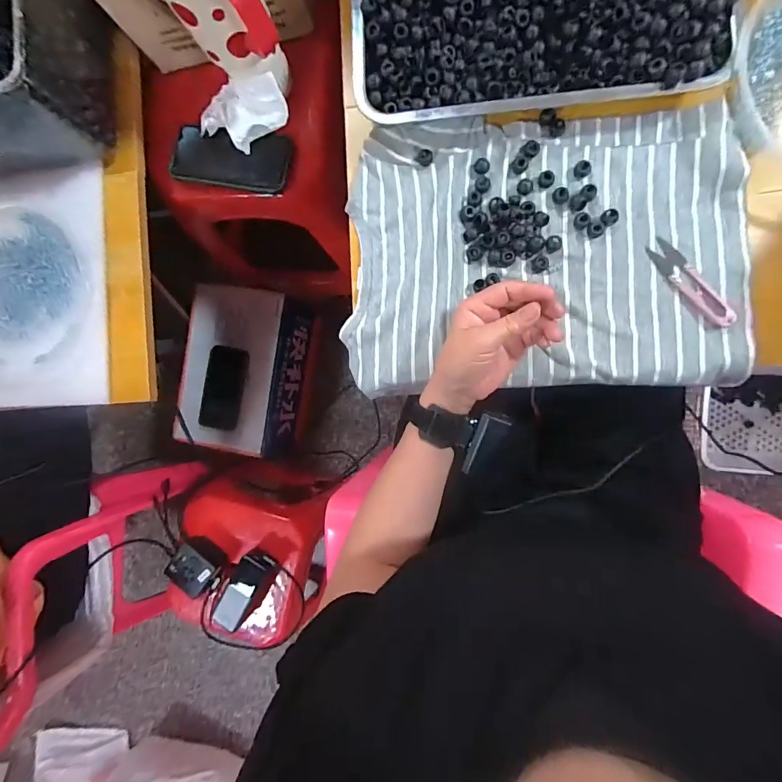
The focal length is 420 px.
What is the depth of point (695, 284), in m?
0.39
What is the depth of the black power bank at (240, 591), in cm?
71.8
